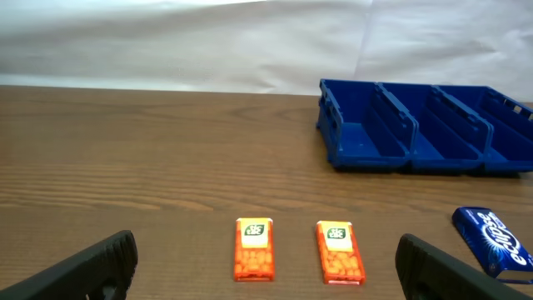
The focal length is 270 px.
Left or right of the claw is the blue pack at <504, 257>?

Relative to my fingers, the blue pack at <504, 257> is on my right.

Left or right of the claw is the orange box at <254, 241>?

Relative to my fingers, the orange box at <254, 241> is on my left.

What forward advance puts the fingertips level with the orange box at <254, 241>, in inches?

The orange box at <254, 241> lies ahead of the gripper tips, along the gripper axis, by 5.1 in.

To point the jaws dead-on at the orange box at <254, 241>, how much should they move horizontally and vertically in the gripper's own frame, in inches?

The in-plane displacement from the gripper axis to the orange box at <254, 241> amounts to 0.6 in left and 5.0 in down.

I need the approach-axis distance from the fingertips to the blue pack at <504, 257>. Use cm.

The gripper's remaining advance to be level with the blue pack at <504, 257> is 12.3 cm.

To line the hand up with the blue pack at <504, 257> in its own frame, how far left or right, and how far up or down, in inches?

In the end effector's frame, pointing the fingers straight at the blue pack at <504, 257> calls for a shift of 8.7 in right and 5.0 in down.

